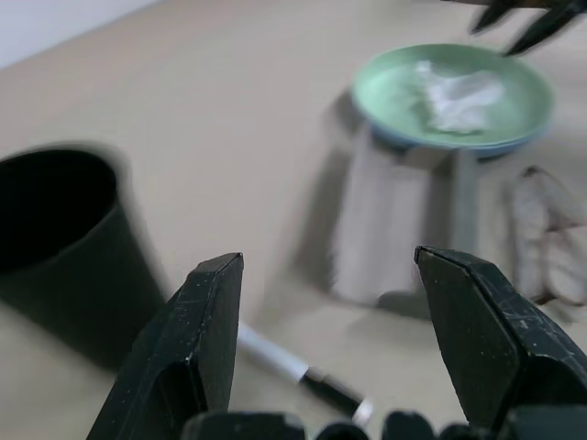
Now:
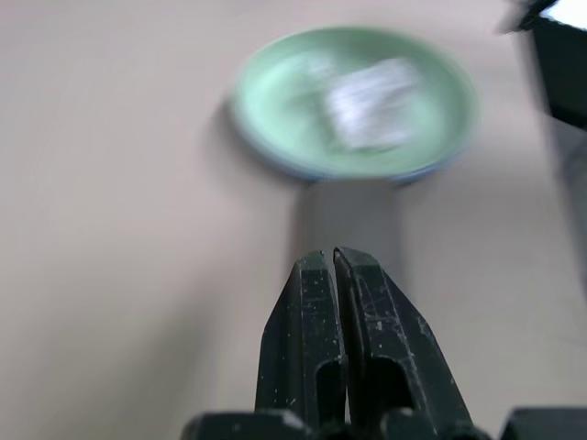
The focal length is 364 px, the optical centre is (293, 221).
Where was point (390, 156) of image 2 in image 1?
[473, 136]
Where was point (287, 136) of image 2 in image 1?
[391, 116]
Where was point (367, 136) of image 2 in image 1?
[455, 121]
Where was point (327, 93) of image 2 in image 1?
[426, 92]
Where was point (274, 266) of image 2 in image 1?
[373, 195]
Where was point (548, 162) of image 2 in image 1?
out of view
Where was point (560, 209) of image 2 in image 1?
out of view
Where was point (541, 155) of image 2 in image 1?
out of view
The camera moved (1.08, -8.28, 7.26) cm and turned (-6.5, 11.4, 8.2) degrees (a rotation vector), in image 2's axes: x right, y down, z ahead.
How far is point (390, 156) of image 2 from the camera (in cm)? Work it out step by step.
Same point in image 1: (473, 136)
Lens distortion: small
Corrected for the turn = (473, 136) rotated by (6.5, -11.4, -8.2) degrees = (379, 80)
Shift in y = 80 - 156 = -76 px
Pixels from centre = 80 - 221 = -141 px
Depth = (focal length · move down - pixels from centre · move ahead) / shift = (364 · (-8.28) - (-141) · 7.26) / (-76) = (-3013.92 - (-1023.66)) / (-76) = -1990.26 / (-76) = 26.2 cm
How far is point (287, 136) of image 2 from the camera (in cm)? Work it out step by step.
Same point in image 1: (391, 116)
Lens distortion: small
Corrected for the turn = (391, 116) rotated by (6.5, -11.4, -8.2) degrees = (300, 65)
Shift in y = 65 - 136 = -71 px
Pixels from centre = 65 - 221 = -156 px
Depth = (focal length · move down - pixels from centre · move ahead) / shift = (364 · (-8.28) - (-156) · 7.26) / (-71) = (-3013.92 - (-1132.56)) / (-71) = -1881.36 / (-71) = 26.5 cm
